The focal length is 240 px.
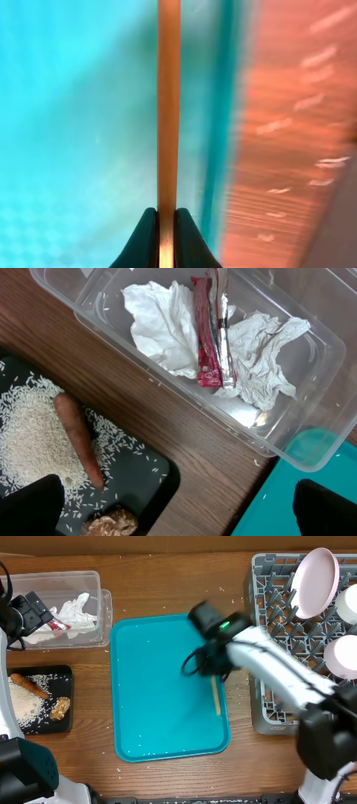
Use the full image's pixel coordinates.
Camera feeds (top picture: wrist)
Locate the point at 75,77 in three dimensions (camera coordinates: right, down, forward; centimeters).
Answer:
(-6.8, -3.7, 15.5)

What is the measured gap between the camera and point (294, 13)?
5.63 inches

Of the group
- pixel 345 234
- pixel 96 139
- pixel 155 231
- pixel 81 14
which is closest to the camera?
pixel 155 231

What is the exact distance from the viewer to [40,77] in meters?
0.156

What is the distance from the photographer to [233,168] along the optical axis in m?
0.176

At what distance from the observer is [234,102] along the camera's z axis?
160mm

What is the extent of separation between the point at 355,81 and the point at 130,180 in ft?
0.534

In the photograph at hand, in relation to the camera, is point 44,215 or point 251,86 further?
point 44,215

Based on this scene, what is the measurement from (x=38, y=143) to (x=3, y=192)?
0.058 meters

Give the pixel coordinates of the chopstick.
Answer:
(168, 89)

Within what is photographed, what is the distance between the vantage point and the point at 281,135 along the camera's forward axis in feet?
0.549

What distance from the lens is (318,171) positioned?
6.88 inches

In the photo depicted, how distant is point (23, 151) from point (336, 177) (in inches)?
9.01

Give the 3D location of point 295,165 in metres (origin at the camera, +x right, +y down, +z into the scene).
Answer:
(0.082, 0.022, 0.174)

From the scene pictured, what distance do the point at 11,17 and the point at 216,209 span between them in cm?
19.2

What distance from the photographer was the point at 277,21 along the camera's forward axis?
144 mm

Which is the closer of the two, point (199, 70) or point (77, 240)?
point (199, 70)

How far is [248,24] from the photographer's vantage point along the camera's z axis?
0.145m
